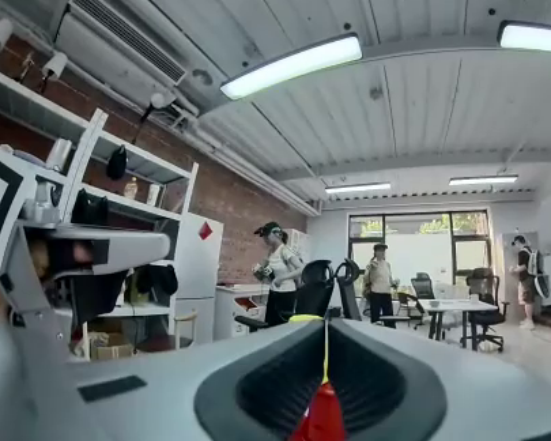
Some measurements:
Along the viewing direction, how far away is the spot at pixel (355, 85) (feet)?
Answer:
5.7 ft.
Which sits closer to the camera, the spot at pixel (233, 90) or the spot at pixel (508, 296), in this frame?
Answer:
The spot at pixel (233, 90).
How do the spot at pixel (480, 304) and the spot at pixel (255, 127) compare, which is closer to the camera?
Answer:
The spot at pixel (480, 304).
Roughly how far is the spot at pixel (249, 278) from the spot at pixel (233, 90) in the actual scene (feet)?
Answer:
9.6 ft.
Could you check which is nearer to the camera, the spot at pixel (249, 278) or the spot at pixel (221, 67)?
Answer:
The spot at pixel (221, 67).
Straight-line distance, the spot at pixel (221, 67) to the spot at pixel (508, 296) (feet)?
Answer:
18.3 ft.
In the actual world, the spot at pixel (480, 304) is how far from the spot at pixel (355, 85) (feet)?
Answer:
8.6 ft.
